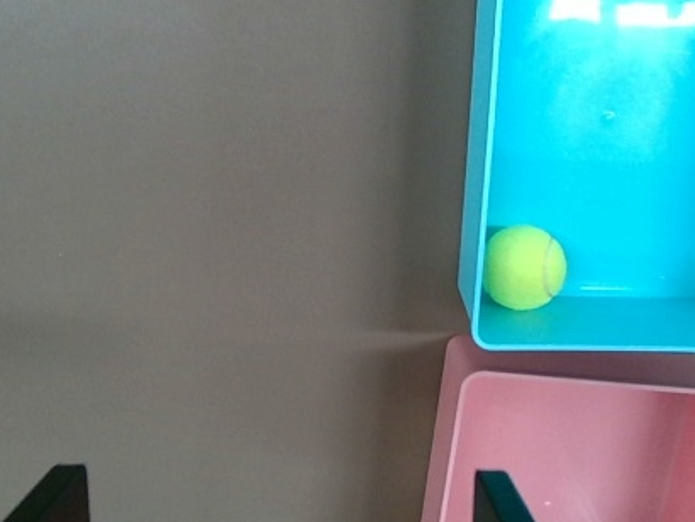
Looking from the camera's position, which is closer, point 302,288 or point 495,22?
point 495,22

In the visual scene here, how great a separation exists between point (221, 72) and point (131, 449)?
34.7 cm

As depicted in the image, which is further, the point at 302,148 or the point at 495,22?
the point at 302,148

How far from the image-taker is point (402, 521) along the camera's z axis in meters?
0.631

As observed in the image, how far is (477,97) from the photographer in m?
0.501

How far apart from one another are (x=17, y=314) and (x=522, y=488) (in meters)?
0.485

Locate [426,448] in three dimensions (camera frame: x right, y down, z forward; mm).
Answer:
(72, 173, 612)

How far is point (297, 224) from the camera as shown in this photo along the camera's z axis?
55.0cm

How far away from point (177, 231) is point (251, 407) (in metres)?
0.173

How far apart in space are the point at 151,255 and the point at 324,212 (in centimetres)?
15.1

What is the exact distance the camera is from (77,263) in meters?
0.551

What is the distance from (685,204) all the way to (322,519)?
0.433m

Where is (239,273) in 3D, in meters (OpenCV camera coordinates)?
(-0.092, 0.011, 0.559)

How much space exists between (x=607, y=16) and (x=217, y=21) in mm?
310

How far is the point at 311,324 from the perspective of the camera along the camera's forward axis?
574 millimetres

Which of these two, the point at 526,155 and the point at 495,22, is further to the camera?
the point at 526,155

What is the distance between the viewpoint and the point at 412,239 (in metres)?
0.560

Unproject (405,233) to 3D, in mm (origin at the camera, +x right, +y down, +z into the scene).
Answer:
(49, -24, 557)

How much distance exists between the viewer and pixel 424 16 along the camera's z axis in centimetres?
51.3

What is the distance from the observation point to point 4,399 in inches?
22.83

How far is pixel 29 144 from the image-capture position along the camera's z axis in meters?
0.524
